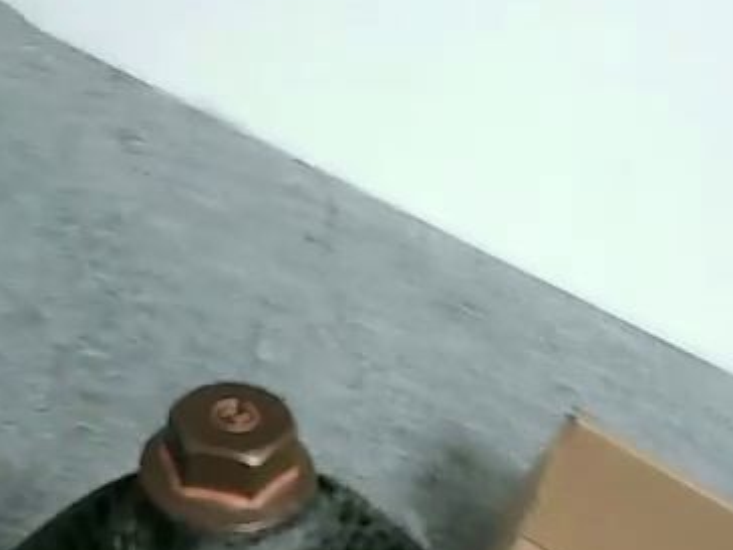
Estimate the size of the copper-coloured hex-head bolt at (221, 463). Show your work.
Physical size ≈ 1.8 cm
Endpoints: (148, 495), (297, 431)
Size in pixels = sqrt((297 - 148)^2 + (495 - 431)^2) = 162 px
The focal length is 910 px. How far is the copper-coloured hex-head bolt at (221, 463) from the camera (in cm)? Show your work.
Distance = focal length * physical size / size in pixels = 910 * 1.8 / 162 = 10.1 cm
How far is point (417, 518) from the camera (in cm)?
28.9
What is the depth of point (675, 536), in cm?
27.1
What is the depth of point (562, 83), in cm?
40.6
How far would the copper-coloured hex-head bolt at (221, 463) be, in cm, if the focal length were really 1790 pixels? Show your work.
Distance = focal length * physical size / size in pixels = 1790 * 1.8 / 162 = 19.9 cm
